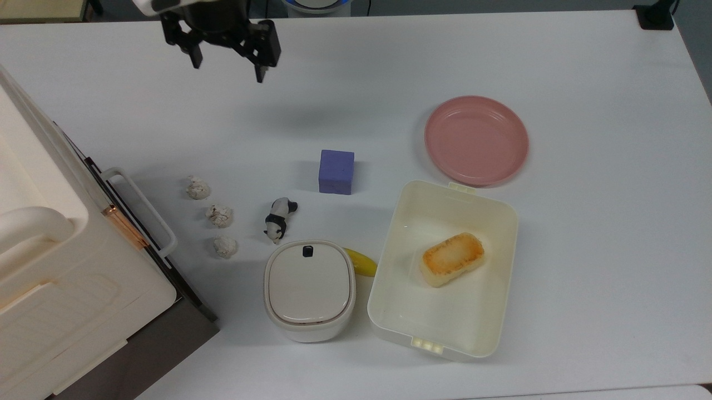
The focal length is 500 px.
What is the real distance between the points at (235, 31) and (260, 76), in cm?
8.9
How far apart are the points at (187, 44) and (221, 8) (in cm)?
12.4
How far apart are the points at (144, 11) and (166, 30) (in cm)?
13.4
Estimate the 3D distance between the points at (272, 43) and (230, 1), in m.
0.089
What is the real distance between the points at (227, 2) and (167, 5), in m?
0.069
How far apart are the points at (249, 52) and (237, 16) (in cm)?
6.6
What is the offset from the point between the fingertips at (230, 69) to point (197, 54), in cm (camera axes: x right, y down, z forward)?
-4.1, -1.6, -1.8
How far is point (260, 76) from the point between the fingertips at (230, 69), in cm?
5.2
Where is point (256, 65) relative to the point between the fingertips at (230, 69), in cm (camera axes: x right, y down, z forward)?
4.6, 0.5, -3.8
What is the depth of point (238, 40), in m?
0.641
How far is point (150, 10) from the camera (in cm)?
52.4
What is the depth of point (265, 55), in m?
0.655
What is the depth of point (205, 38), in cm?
63.7
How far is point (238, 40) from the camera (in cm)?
64.0
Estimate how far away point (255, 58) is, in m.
0.665
